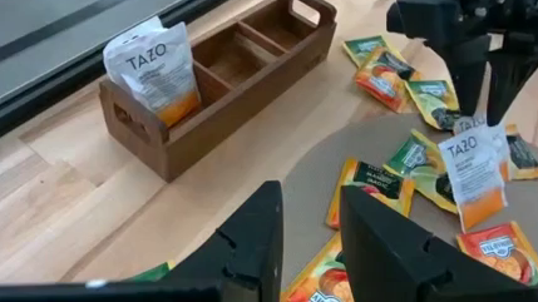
In the pointing direction, the distance still to close between the jaws and the wooden box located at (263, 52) is 311mm.
Seen from the wrist camera, the wooden box is offset from the fingertips by 27mm to the left.
